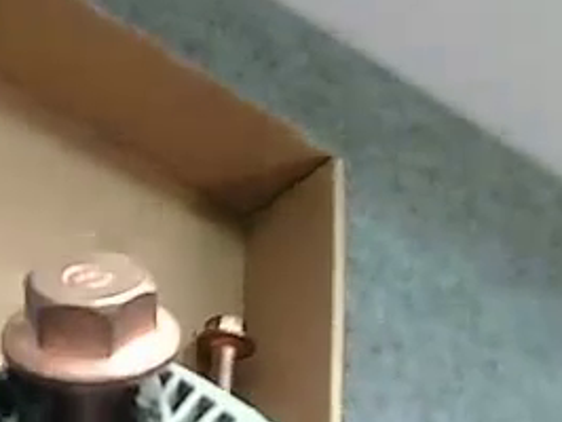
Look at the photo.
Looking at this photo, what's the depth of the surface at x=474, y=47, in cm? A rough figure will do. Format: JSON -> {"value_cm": 52}
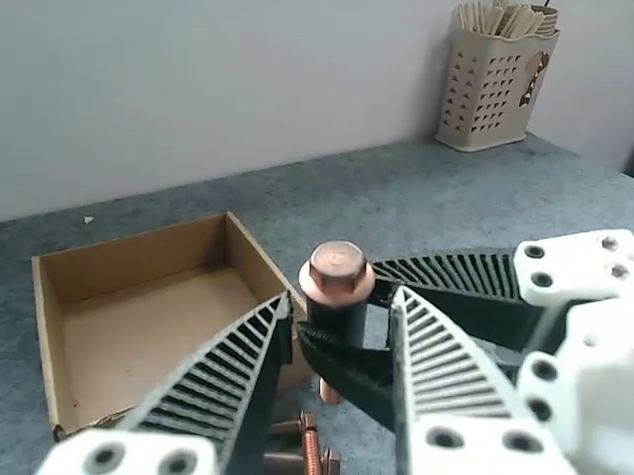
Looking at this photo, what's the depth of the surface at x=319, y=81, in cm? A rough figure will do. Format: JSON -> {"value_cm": 54}
